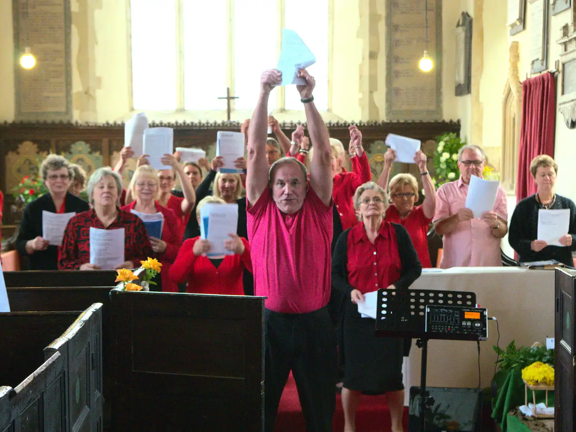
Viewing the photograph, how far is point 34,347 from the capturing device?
2.18 metres

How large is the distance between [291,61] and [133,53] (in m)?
8.55

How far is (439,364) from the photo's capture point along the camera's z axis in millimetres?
4139

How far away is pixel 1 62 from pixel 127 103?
1.96m

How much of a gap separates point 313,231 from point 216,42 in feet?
28.2

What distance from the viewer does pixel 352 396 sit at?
362 centimetres

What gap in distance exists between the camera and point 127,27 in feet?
34.8

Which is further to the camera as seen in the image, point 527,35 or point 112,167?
point 112,167

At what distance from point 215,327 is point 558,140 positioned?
5553mm

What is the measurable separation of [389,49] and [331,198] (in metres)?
7.93

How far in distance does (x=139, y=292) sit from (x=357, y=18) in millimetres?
8764

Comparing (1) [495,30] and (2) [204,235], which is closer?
(2) [204,235]

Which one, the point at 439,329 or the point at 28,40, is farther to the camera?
the point at 28,40

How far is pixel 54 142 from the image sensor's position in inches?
393

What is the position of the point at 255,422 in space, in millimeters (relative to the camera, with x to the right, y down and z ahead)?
(-121, 761, 2426)

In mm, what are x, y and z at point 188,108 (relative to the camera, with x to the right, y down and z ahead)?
(-1651, -1772, 10873)

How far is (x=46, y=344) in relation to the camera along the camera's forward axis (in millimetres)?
2168

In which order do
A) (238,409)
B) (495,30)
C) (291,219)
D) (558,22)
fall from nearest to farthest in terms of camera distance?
(238,409)
(291,219)
(558,22)
(495,30)

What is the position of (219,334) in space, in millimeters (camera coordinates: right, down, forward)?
(-259, 448, 2477)

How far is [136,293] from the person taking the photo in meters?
2.56

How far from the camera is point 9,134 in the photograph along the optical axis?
9.89m

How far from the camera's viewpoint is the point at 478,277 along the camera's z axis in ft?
13.6

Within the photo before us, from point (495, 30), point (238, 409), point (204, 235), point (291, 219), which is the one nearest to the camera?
point (238, 409)
